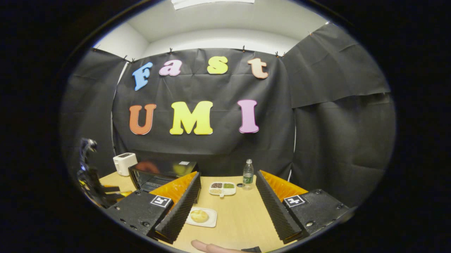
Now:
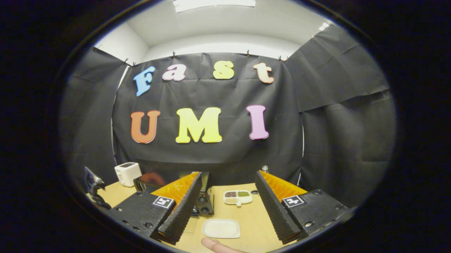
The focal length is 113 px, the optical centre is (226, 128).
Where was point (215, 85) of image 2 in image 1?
[209, 80]
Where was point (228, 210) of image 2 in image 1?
[211, 200]
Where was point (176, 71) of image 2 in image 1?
[172, 67]
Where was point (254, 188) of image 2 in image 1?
[240, 181]
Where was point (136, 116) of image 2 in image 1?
[134, 109]
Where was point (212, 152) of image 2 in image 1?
[203, 143]
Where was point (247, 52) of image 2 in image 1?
[243, 47]
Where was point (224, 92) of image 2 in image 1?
[217, 87]
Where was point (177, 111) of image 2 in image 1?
[172, 105]
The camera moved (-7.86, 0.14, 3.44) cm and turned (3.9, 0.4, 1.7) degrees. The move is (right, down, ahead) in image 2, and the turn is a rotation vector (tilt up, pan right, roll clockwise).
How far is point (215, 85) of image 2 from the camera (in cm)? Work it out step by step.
Match in image 1: (209, 80)
Lens distortion: too large to triangulate
Estimated depth ≈ 89.2 cm
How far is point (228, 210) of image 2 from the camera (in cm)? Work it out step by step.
Match in image 1: (211, 200)
Lens distortion: too large to triangulate
Estimated depth ≈ 42.6 cm
